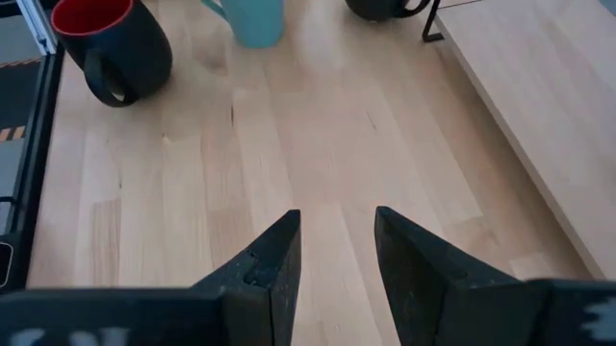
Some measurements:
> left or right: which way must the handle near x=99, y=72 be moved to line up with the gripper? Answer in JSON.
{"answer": "right"}
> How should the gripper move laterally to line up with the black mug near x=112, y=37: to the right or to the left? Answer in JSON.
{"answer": "left"}
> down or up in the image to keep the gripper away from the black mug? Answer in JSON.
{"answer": "down"}
